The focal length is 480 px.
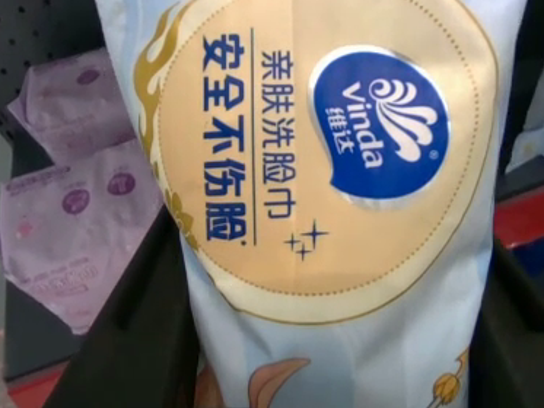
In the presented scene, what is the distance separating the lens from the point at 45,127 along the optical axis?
1.259ft

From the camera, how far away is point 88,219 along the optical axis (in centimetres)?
29.5

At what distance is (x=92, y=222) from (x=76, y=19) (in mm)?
279

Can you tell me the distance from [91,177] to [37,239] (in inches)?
2.02

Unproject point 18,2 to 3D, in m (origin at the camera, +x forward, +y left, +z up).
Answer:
(0.451, 0.235, 0.187)

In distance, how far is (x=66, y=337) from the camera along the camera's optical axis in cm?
36.8

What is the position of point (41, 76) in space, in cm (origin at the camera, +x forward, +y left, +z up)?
(41.5, 19.6, 10.9)

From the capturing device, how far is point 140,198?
299mm

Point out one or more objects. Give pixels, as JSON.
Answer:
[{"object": "pale blue pack", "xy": [321, 96]}]

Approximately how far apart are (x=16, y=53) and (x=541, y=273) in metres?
0.776

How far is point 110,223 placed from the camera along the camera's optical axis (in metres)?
0.290

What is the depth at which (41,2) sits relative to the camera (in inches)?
18.00

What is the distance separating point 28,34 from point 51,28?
0.023 meters

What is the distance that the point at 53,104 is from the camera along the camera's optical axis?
38.6cm

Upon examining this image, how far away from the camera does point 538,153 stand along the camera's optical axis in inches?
15.66
